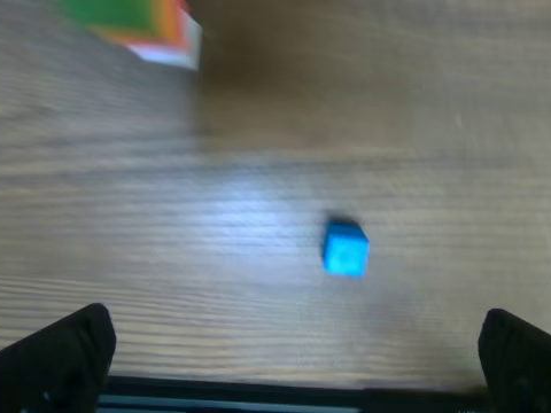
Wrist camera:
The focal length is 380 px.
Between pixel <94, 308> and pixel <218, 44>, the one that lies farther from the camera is pixel <218, 44>.
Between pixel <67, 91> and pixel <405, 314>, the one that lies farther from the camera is pixel <405, 314>.
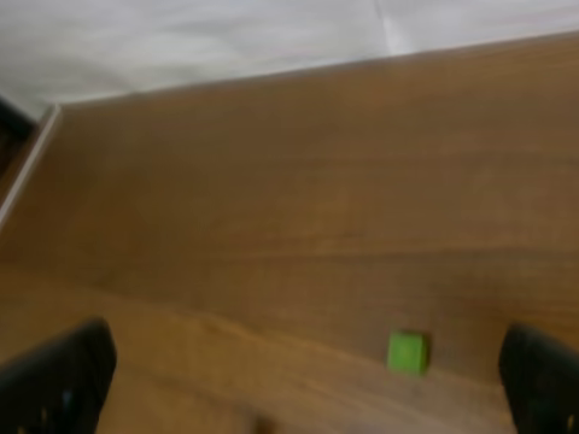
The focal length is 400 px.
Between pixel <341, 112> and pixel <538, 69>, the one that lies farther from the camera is pixel <341, 112>.
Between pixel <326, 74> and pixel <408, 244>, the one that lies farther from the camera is pixel <326, 74>.
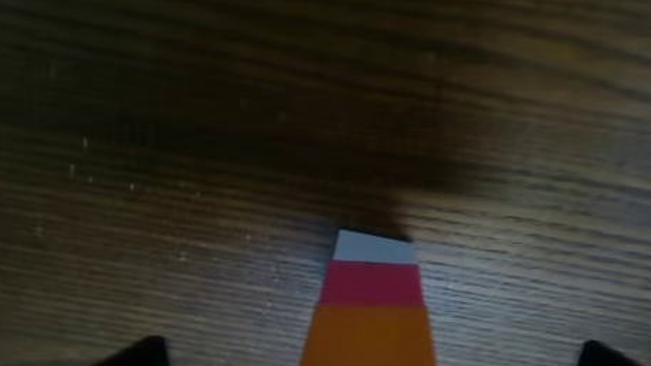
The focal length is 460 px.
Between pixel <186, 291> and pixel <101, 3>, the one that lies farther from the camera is pixel <186, 291>.
